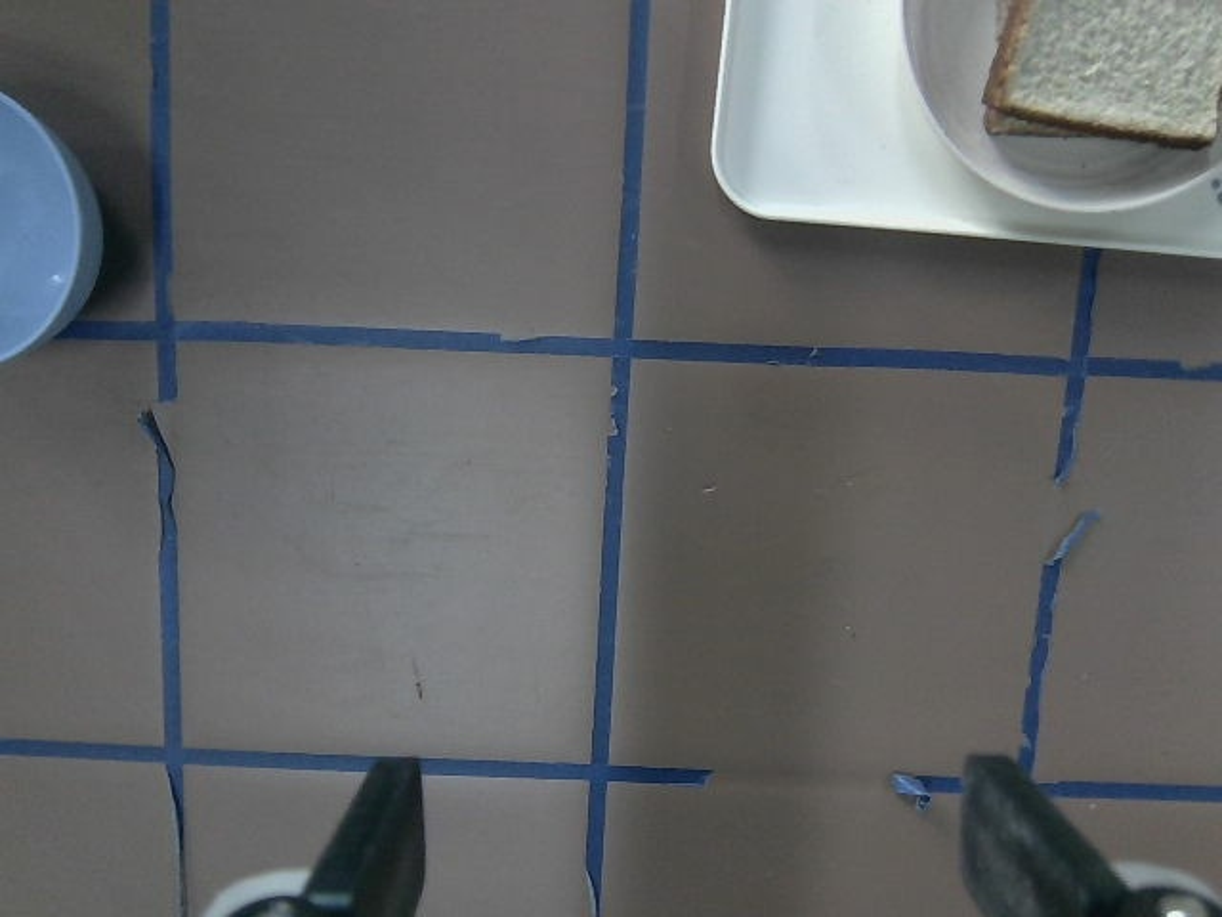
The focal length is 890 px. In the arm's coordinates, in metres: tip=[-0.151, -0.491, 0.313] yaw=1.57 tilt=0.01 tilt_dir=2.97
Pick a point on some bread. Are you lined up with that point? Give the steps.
Bread: at (1098, 65)
Going straight down, the gripper lands at: (642, 508)
Error right in the picture ≈ 0.215 m
Error up in the picture ≈ 0.211 m
Picture right, in the arm's axes = (cos(yaw), sin(yaw)) = (cos(1.57), sin(1.57)) = (0.001, 1.000)
Picture up, in the arm's axes = (-sin(yaw), cos(yaw)) = (-1.000, 0.001)
Move = error right × picture right + error up × picture up = 0.215 × (0.001, 1.000) + 0.211 × (-1.000, 0.001) = (-0.211, 0.215) m
New position = tip + move = (-0.151, -0.491) + (-0.211, 0.215) = (-0.362, -0.276) m
Length of the move = √((-0.211)² + 0.215²) = 0.301 m
Lined up (within 0.02 m)? 0.301 ≥ 0.02, so no
